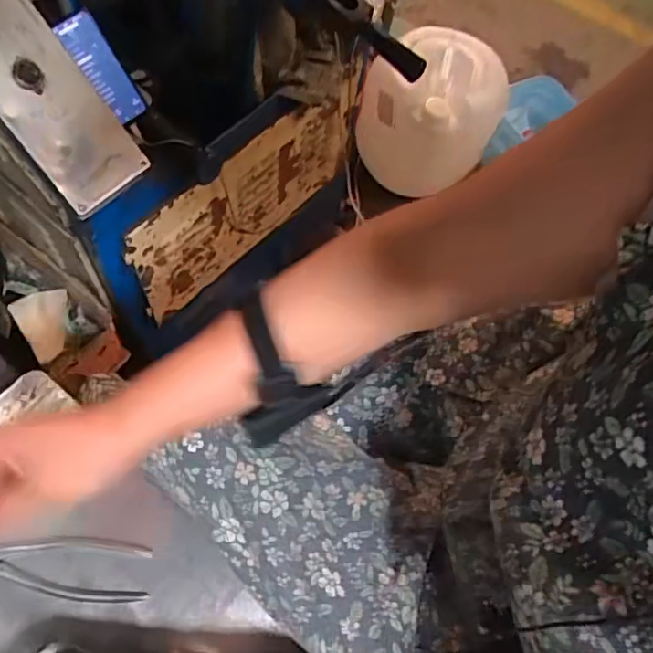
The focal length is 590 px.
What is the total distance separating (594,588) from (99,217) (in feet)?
2.433

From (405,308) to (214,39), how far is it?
2.147ft

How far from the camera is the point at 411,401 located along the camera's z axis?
21.01 inches

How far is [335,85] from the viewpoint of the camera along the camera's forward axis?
40.14 inches

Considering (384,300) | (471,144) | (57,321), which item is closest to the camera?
(384,300)

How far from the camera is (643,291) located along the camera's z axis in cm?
26.3

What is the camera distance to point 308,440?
506 millimetres

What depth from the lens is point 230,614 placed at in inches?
18.37

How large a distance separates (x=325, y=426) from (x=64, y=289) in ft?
2.400

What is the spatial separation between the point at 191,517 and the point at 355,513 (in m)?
0.140

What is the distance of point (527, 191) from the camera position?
0.314 meters

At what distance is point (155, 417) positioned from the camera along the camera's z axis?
385mm

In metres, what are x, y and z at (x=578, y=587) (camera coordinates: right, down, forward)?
(0.107, 0.112, 0.258)

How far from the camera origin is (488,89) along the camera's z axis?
1.432 m

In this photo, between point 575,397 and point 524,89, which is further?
point 524,89

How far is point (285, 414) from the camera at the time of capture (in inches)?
17.52

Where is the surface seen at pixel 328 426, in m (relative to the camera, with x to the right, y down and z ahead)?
(0.001, 0.092, 0.541)

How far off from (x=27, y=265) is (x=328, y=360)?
2.873 ft

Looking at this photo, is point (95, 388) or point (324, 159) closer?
point (95, 388)

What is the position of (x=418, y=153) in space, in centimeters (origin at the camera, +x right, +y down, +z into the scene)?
(23.3, -44.1, 153.6)

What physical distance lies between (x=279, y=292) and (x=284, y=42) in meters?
0.642

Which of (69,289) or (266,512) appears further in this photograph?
(69,289)

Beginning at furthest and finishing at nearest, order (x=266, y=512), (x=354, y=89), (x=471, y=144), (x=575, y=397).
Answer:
(x=471, y=144) > (x=354, y=89) > (x=266, y=512) > (x=575, y=397)
